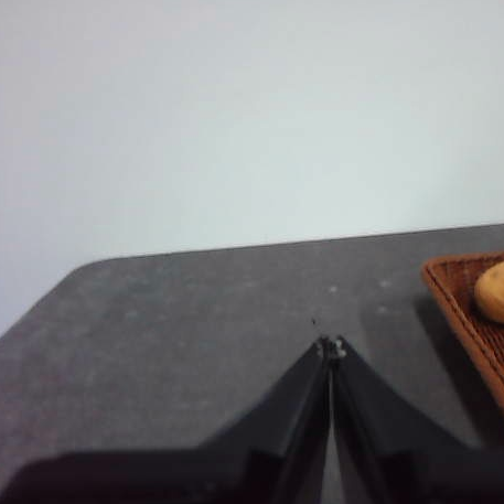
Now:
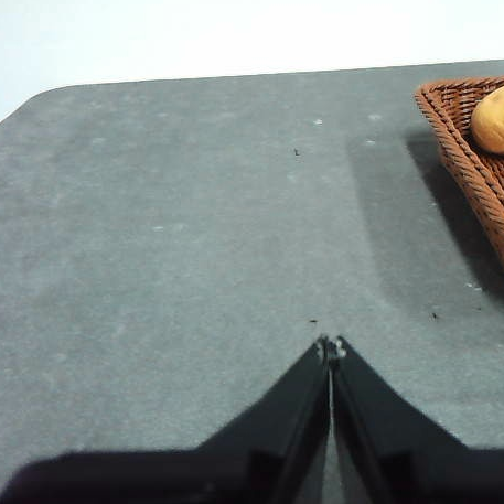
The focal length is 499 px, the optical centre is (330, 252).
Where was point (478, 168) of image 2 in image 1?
[481, 349]
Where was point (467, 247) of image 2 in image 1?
[480, 423]
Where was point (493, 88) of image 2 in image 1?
[491, 263]
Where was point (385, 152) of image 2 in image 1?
[396, 320]
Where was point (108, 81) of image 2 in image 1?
[143, 253]
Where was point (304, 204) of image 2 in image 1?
hidden
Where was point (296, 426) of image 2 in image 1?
on the gripper
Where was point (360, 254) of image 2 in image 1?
hidden
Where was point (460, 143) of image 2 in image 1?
[464, 323]
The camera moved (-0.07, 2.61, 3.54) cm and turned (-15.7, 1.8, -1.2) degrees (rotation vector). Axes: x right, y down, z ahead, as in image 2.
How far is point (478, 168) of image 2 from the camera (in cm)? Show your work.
Match in image 1: (481, 349)
Lens distortion: small
With the camera's turn undone = (481, 349) rotated by (15.7, -1.8, 1.2) degrees = (461, 214)
Disparity in y = 214 − 168 = 46 px
Pixels from centre = 214 − 252 = -38 px
Depth = (focal length × move down − pixels from centre × move ahead) / disparity = (499 × 2.61 − (-38) × 3.54) / 46 = (1302.39 − (-134.52)) / 46 = 1436.91 / 46 = 31.2 cm
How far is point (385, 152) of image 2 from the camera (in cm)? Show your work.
Match in image 1: (396, 320)
Lens distortion: small
With the camera's turn undone = (396, 320) rotated by (15.7, -1.8, 1.2) degrees = (380, 184)
Disparity in y = 184 − 152 = 32 px
Pixels from centre = 184 − 252 = -68 px
Depth = (focal length × move down − pixels from centre × move ahead) / disparity = (499 × 2.61 − (-68) × 3.54) / 32 = (1302.39 − (-240.72)) / 32 = 1543.11 / 32 = 48.2 cm
